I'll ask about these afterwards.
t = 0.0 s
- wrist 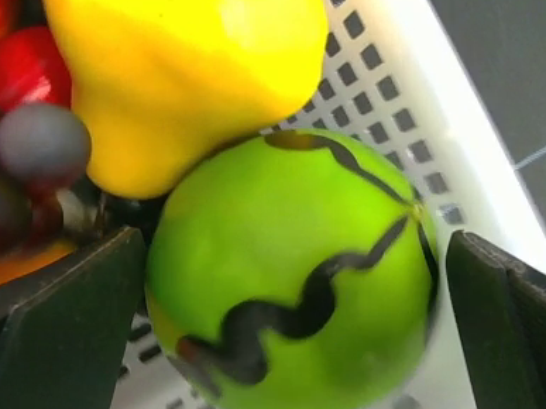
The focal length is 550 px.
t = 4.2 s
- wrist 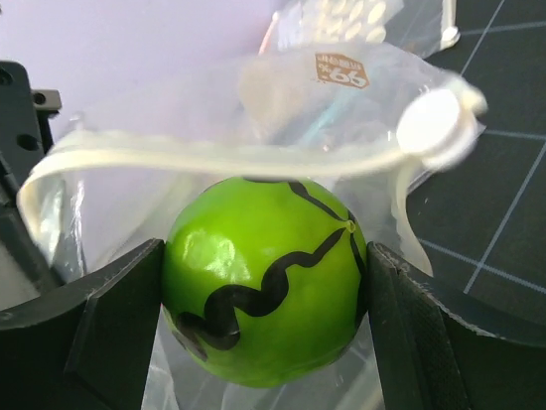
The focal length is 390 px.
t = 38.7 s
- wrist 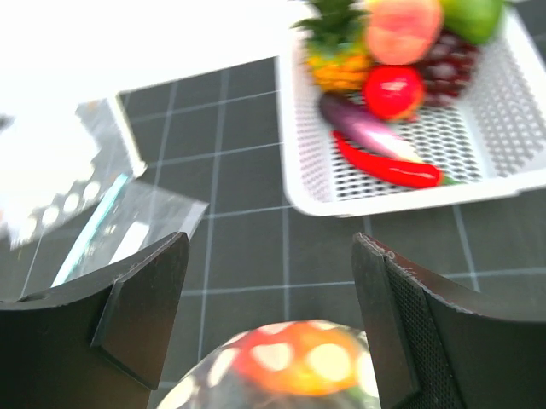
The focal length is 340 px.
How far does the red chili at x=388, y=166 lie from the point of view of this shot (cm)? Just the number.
40.1

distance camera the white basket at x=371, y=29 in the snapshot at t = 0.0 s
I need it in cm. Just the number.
14.7

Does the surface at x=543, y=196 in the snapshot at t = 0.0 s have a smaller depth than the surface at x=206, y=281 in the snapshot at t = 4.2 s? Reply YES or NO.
NO

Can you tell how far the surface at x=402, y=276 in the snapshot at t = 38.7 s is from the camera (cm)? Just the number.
9.6

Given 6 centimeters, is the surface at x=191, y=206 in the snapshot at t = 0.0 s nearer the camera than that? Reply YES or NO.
NO

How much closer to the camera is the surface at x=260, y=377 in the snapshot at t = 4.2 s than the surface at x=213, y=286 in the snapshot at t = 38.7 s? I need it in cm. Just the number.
31.2

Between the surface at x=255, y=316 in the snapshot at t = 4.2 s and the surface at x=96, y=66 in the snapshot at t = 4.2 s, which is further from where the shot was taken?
surface at x=96, y=66 in the snapshot at t = 4.2 s

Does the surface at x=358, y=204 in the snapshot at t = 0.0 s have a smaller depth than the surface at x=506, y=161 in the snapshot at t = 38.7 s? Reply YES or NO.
YES

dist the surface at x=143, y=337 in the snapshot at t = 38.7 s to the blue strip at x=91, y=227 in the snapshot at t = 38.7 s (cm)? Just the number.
48.5

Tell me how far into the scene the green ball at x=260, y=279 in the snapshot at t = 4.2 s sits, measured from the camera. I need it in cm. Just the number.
11.1

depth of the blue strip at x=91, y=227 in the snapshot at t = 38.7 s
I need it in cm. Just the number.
52.0

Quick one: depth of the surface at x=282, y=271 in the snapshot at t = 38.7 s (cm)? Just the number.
41.6

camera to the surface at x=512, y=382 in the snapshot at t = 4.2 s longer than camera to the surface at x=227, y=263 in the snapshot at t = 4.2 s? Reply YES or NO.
NO

